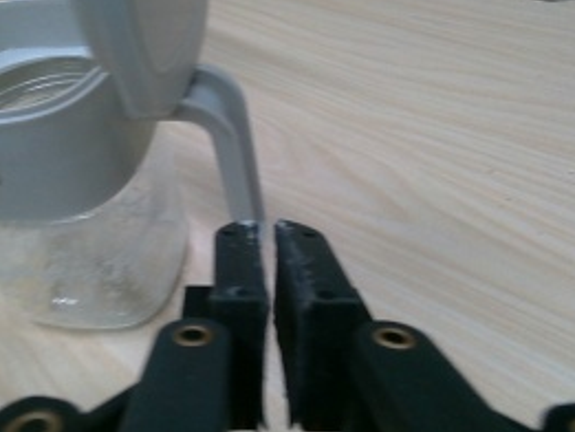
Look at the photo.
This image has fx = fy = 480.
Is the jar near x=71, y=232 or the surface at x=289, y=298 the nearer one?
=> Looks like the surface at x=289, y=298.
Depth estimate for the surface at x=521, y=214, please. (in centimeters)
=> It's roughly 22.9 cm from the lens.
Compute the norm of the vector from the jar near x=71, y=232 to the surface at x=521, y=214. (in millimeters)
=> Looks like 191 mm.
